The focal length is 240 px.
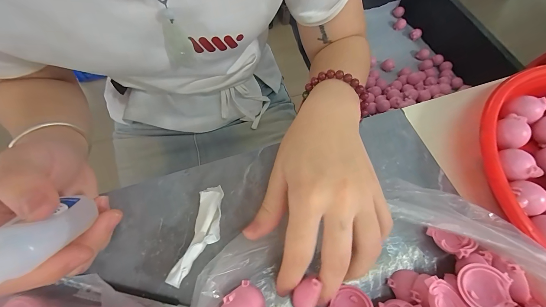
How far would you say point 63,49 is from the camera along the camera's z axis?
0.725 ft

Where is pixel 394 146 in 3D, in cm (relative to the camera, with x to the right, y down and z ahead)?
(12.3, -0.7, 24.3)

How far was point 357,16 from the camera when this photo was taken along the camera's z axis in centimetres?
30.0

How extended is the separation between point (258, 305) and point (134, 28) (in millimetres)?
254

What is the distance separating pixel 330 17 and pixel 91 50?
0.808 ft

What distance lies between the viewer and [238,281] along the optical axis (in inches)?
7.12

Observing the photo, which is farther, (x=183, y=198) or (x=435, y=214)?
(x=183, y=198)

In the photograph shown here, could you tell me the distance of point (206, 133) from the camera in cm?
40.0

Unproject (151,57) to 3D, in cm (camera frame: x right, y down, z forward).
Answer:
(-12.6, -9.9, 25.0)

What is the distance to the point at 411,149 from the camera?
241 millimetres

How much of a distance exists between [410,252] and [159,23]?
29.8 centimetres

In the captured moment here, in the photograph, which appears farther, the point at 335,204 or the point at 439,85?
the point at 439,85

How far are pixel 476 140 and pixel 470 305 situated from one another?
0.473 ft

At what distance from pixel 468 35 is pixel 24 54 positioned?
80.4 cm

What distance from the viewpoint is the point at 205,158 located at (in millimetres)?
397

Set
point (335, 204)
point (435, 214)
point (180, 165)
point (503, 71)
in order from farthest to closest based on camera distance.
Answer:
point (503, 71)
point (180, 165)
point (435, 214)
point (335, 204)

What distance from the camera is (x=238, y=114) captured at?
16.04 inches

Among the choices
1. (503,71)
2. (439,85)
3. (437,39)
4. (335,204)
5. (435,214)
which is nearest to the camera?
(335,204)

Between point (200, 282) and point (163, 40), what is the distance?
223 millimetres

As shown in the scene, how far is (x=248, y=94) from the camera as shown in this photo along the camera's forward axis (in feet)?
1.283

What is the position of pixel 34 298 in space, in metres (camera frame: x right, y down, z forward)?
(-0.157, 0.095, 0.160)

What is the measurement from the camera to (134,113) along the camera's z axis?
37.0 centimetres

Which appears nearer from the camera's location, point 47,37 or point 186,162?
point 47,37
